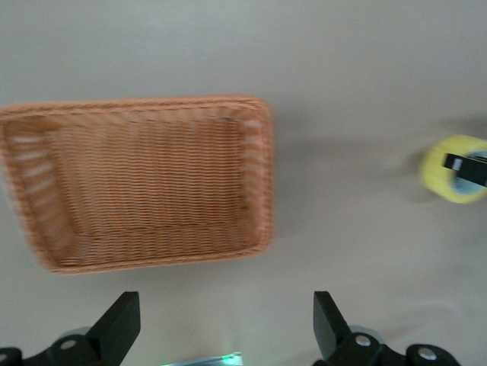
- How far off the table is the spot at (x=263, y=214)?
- 6.1 centimetres
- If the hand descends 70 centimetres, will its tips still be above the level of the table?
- no
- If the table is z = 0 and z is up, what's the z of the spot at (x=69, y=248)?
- 3.8 centimetres
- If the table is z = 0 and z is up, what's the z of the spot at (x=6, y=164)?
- 6.8 centimetres
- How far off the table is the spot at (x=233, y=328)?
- 0.0 centimetres
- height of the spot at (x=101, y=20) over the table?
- 0.0 centimetres
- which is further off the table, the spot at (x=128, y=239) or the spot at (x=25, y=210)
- the spot at (x=25, y=210)
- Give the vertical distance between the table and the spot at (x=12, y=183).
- 7.0 centimetres
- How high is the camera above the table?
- 45.1 centimetres
